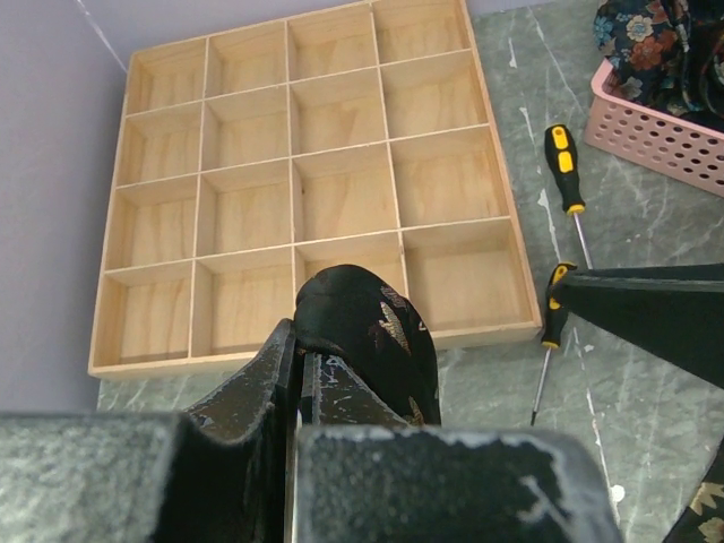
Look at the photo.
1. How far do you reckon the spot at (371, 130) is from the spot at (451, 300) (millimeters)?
Roughly 232 mm
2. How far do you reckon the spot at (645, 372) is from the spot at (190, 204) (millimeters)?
Roughly 513 mm
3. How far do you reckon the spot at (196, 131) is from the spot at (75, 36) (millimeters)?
Roughly 189 mm
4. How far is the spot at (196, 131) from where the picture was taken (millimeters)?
Roughly 617 mm
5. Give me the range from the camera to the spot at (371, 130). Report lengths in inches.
Roughly 23.3 in
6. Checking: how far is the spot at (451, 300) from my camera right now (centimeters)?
Roughly 50.5 cm
